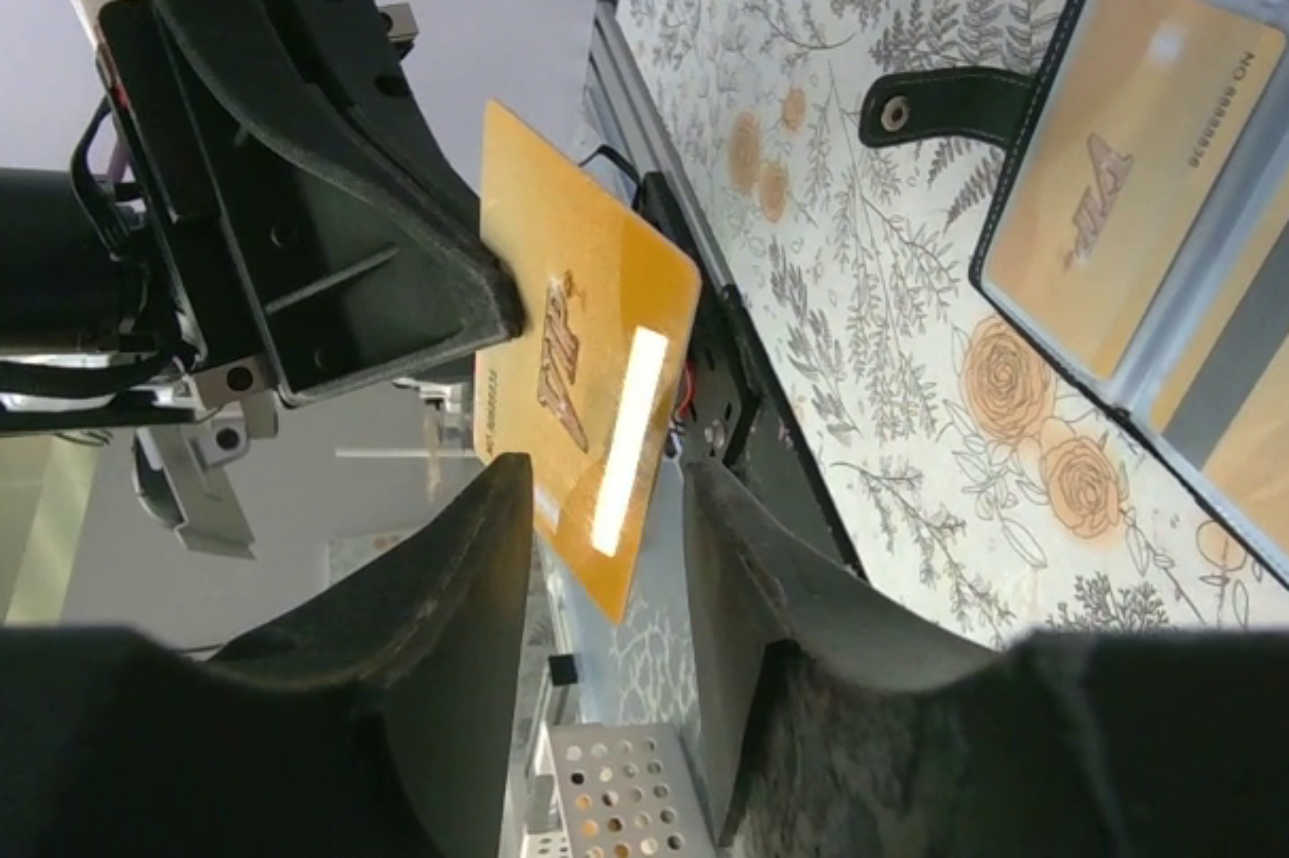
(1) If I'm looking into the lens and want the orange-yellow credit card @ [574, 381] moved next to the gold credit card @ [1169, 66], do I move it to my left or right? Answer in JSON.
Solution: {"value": "left"}
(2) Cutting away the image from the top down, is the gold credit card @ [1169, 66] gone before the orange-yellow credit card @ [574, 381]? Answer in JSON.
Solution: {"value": "yes"}
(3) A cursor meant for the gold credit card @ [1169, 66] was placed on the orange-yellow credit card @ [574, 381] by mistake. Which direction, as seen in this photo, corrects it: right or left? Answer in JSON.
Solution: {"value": "right"}
